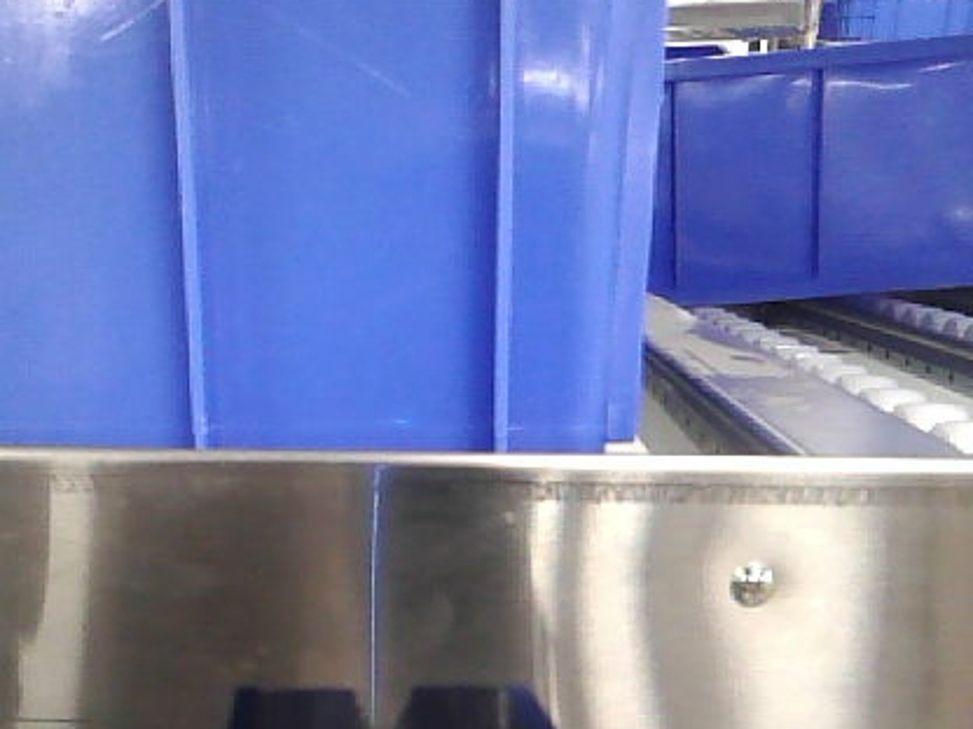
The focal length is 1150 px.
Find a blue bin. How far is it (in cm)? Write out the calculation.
Location: (932, 162)
Opposite edges: (878, 44), (895, 289)
Span in pixels = sqrt((895 - 878)**2 + (289 - 44)**2) = 246 px
Real span ~ 17.1 cm
Depth = focal length * real span / span in pixels = 1150 * 17.1 / 246 = 79.9 cm
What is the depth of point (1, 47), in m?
0.25
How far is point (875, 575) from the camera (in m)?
0.24
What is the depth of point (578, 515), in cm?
24.5
